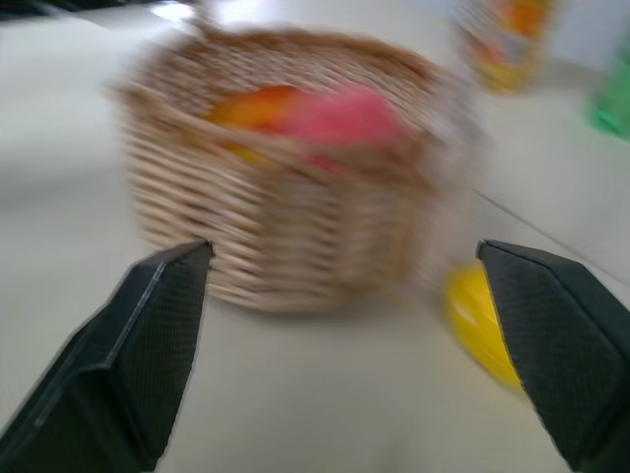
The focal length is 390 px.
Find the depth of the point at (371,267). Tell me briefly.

19.9 centimeters from the camera.

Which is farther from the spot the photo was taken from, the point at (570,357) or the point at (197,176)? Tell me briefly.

the point at (197,176)

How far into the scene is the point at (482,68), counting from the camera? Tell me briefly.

Around 45.1 centimeters.

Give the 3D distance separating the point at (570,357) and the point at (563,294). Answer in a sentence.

It's about 1.1 centimeters.

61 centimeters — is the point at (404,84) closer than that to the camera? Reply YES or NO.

YES

